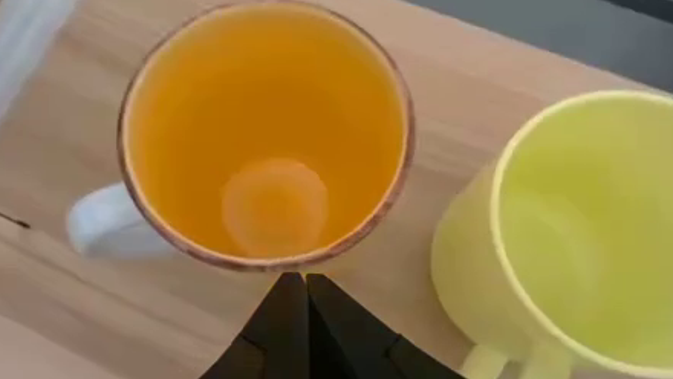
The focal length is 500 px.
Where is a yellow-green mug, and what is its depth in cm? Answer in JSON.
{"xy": [595, 245], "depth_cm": 20.5}
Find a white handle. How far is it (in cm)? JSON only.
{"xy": [109, 229], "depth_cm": 16.3}
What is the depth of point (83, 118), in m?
0.270
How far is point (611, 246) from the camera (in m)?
0.198
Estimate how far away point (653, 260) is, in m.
0.179
